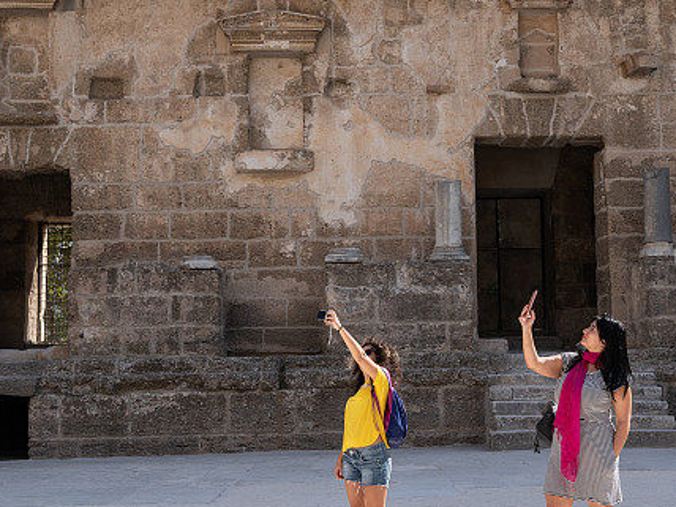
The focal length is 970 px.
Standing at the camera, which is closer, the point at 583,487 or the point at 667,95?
the point at 583,487

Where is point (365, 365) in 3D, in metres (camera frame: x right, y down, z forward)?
(0.13, 0.50, 4.34)

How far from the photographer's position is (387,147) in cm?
996

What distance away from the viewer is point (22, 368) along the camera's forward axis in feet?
30.2

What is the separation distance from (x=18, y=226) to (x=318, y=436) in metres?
6.67

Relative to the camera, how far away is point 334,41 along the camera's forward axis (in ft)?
33.1

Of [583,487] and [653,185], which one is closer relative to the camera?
[583,487]

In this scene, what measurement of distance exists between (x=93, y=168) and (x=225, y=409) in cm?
291

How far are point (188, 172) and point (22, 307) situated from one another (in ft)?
15.4

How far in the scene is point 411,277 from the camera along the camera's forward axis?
9.07 metres

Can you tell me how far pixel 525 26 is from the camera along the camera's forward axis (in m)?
10.1

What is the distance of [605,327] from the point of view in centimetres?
400

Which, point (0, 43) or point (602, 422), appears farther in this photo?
point (0, 43)

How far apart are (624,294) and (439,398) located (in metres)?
2.36

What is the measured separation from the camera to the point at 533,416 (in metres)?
8.50

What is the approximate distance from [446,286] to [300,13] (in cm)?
324

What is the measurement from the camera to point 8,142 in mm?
9992

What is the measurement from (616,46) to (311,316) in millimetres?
4264

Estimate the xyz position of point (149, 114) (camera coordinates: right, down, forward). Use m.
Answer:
(-1.92, -1.42, 10.02)

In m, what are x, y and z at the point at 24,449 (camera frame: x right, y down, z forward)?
(-3.78, 2.37, 11.92)

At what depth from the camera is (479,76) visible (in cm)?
1000
